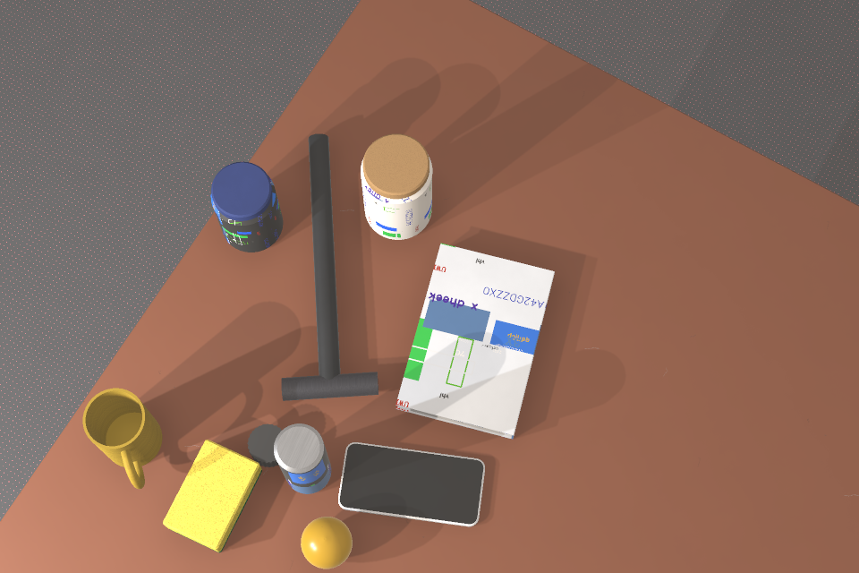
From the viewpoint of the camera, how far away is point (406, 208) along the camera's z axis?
63.27 inches

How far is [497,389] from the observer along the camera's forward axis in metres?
1.628

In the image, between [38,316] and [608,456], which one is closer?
[608,456]

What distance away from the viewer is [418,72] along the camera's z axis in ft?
5.831

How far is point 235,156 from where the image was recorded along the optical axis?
2676mm

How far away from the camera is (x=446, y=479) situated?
1609 mm

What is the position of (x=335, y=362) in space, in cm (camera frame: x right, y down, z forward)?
(-10.9, 8.7, 163.6)

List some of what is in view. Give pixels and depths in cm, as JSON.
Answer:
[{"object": "mug", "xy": [119, 426], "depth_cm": 163.1}, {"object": "sponge", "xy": [213, 496], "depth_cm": 157.7}]

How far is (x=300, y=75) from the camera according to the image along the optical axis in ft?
8.952

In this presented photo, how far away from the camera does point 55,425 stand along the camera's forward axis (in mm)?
2513

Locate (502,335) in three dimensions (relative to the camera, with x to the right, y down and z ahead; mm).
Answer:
(85, 57, 1648)

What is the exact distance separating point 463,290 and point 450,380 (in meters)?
0.109

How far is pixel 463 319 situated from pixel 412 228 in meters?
0.124

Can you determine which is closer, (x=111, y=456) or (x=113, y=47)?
(x=111, y=456)

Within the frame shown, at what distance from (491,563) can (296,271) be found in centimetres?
41.3

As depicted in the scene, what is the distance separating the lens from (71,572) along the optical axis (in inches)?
62.33

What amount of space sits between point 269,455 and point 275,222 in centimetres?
27.1

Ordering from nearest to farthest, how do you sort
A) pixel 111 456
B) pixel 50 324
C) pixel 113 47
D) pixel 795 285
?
pixel 111 456 → pixel 795 285 → pixel 50 324 → pixel 113 47
